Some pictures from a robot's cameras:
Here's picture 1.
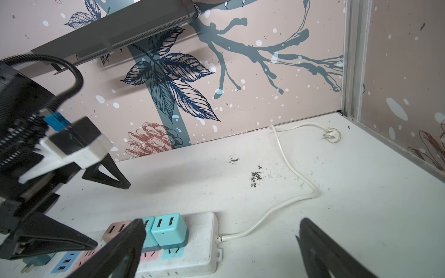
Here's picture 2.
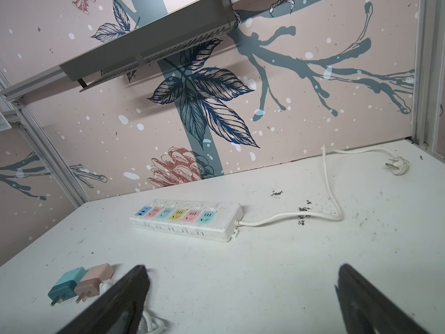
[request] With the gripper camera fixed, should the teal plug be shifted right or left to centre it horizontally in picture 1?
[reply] right
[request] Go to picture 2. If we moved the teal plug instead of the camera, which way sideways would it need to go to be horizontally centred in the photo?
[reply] right
